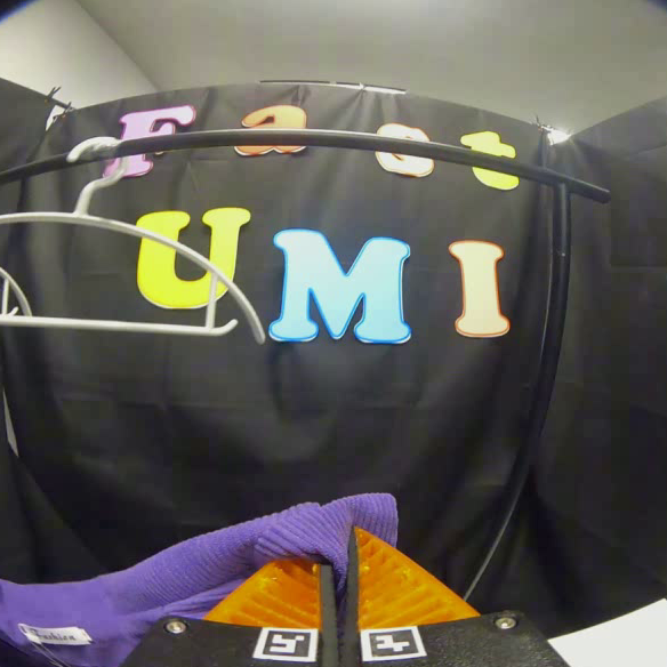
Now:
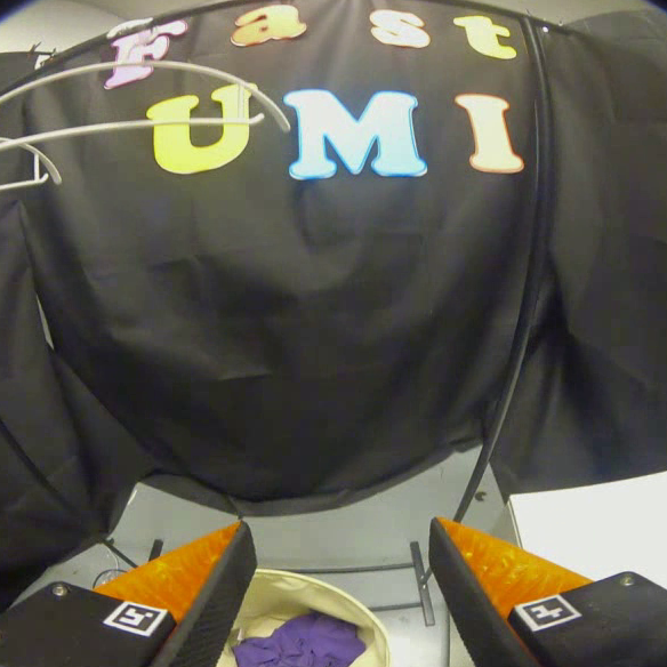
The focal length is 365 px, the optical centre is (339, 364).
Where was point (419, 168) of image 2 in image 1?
[402, 334]
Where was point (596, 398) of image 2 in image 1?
[561, 559]
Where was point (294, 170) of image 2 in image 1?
[274, 330]
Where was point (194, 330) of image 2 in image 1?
[155, 476]
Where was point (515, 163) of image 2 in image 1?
[501, 326]
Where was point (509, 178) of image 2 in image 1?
[493, 342]
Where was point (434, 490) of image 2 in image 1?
hidden
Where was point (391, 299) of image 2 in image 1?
[359, 469]
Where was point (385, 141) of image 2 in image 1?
[371, 300]
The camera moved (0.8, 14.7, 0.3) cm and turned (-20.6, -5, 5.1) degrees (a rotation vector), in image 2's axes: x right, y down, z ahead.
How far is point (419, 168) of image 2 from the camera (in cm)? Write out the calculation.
Same point in image 1: (402, 334)
Lens distortion: too large to triangulate
Estimated depth ≈ 77.9 cm
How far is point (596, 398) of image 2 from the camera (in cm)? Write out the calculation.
Same point in image 1: (561, 559)
Lens distortion: too large to triangulate
Estimated depth ≈ 76.6 cm
